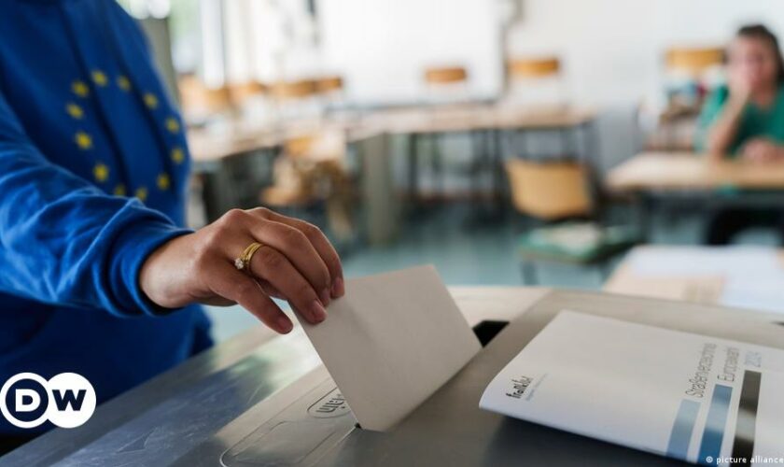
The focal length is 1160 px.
Question: What would you say the width of the white ballot paper @ (x=392, y=343) is? (Unit: meters) Roughly is fine.
Answer: 0.13 m

